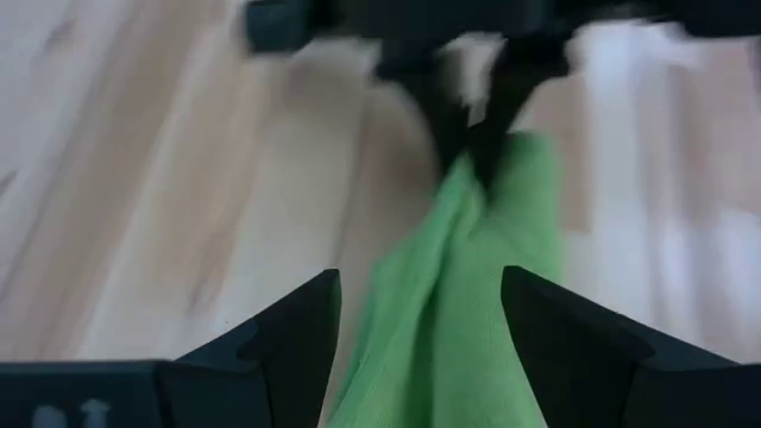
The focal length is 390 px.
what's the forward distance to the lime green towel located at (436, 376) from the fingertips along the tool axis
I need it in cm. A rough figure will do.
around 3 centimetres
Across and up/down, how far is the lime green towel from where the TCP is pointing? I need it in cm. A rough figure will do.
1 centimetre right, 6 centimetres down
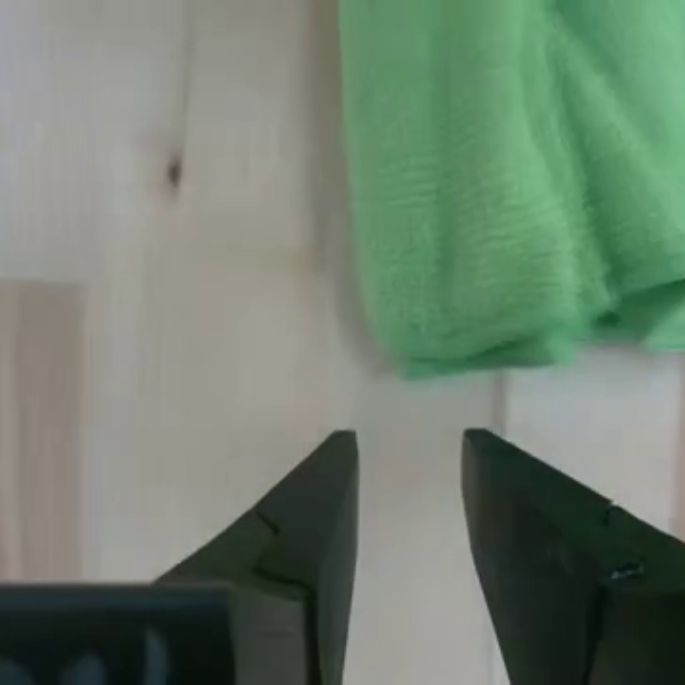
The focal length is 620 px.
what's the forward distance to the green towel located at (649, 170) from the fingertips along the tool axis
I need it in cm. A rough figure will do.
around 4 centimetres
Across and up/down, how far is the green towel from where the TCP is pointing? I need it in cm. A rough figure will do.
5 centimetres right, 4 centimetres up
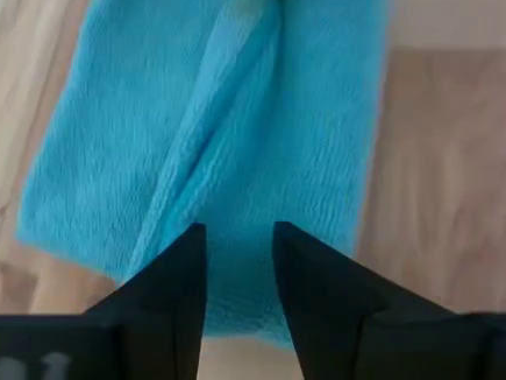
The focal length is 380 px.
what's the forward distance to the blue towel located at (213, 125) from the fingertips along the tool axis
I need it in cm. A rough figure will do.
around 2 centimetres
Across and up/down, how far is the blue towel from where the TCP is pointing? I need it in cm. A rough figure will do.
1 centimetre left, 3 centimetres up
